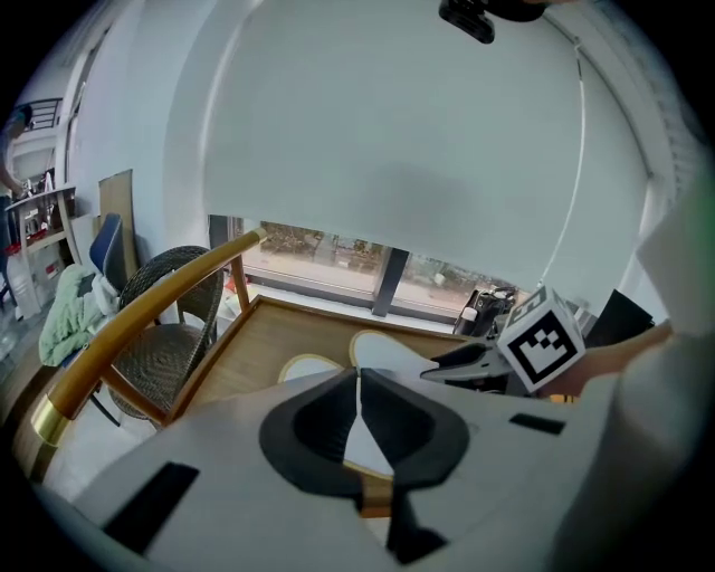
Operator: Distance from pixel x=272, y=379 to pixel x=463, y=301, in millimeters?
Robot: Best guess: 1192 mm.
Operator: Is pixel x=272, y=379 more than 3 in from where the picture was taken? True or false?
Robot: true
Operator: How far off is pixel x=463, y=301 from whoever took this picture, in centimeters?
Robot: About 104.6 cm from the camera.
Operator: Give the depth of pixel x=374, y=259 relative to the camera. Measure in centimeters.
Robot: It's roughly 92.2 cm from the lens.
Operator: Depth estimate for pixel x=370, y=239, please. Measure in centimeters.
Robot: About 62.5 cm from the camera.
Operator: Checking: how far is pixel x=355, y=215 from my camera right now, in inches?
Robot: The depth is 23.1 in.
